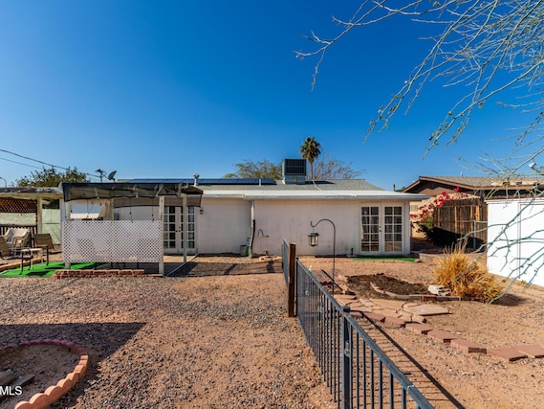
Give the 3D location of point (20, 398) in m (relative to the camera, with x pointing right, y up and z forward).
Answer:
(-2.26, -1.74, 2.60)

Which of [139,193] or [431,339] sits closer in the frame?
[431,339]

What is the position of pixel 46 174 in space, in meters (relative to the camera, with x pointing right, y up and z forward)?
(-21.90, 2.87, 28.19)

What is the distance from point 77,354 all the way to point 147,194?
561cm

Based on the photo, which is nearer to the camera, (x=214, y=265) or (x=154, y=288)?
(x=154, y=288)

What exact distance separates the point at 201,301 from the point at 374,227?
27.9 ft

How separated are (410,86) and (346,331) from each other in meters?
1.78

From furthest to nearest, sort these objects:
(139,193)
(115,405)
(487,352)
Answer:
(139,193) → (487,352) → (115,405)

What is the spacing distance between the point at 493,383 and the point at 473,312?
101 inches

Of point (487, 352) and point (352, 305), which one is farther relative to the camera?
point (352, 305)

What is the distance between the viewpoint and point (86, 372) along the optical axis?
314 centimetres

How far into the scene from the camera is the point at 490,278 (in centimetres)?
613

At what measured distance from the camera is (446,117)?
6.43 ft

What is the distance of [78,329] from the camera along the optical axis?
14.4ft

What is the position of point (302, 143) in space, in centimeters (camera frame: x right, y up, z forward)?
(278, 564, 2776)

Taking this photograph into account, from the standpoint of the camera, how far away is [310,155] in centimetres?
2738

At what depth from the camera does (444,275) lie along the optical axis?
21.5ft

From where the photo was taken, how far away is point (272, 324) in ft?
15.4

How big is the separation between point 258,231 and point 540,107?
10.3 m

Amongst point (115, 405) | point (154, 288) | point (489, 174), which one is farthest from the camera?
point (154, 288)

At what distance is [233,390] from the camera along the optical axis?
290 centimetres

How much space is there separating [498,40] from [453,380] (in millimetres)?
3091

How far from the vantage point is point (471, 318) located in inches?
199
